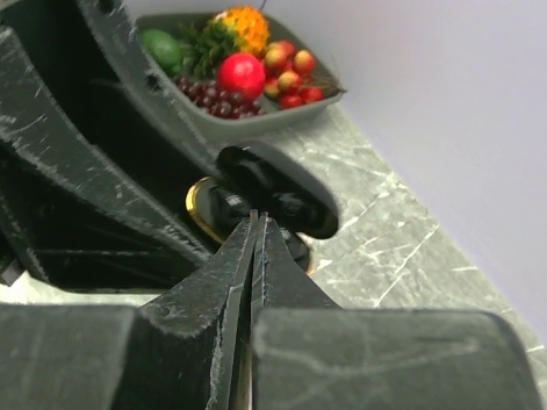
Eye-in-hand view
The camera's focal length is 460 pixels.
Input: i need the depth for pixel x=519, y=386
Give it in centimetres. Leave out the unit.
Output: 3.2
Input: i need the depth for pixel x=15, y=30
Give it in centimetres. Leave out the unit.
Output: 13.5
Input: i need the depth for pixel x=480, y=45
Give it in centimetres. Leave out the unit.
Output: 66.6
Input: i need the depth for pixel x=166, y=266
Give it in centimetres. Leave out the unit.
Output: 17.0
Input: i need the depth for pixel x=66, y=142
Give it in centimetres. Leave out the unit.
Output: 13.9
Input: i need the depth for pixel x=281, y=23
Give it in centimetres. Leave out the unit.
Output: 87.2
